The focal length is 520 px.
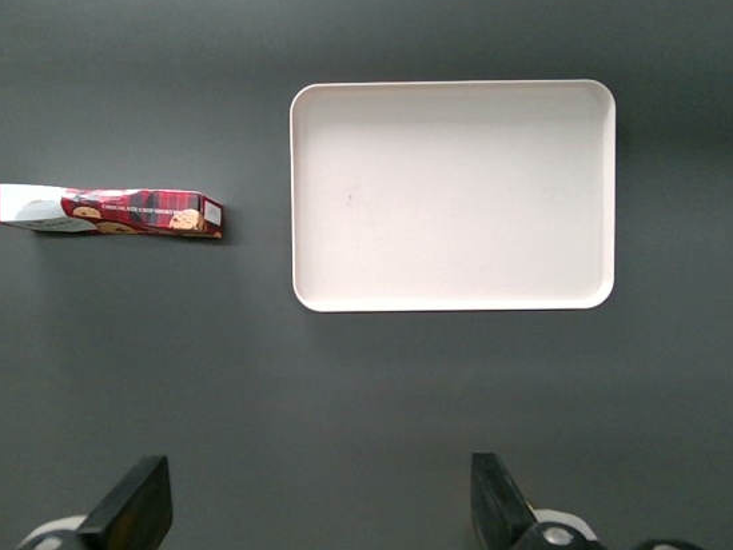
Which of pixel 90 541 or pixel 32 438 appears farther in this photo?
pixel 32 438

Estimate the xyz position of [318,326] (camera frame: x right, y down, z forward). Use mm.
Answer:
(-58, 62, 623)

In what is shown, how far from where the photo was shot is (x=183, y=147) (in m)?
0.620

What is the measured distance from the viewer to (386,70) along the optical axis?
2.027 feet

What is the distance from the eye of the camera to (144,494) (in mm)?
128

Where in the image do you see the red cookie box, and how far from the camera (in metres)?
(103,214), 0.551 metres

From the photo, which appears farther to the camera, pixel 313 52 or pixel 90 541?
pixel 313 52

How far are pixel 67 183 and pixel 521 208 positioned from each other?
1.797 feet

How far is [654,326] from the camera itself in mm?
623

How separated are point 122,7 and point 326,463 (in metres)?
0.601

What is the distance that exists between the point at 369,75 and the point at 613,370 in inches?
18.03

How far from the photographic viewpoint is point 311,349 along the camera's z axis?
2.047 feet

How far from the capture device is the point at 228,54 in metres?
0.617

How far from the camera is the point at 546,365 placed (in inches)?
24.57

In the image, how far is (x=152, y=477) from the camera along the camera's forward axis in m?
0.133

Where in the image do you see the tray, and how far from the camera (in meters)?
(453,298), 0.624 meters

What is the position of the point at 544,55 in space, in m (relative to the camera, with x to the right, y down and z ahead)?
(0.208, -0.257, 0.617)

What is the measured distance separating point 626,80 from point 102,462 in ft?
2.572
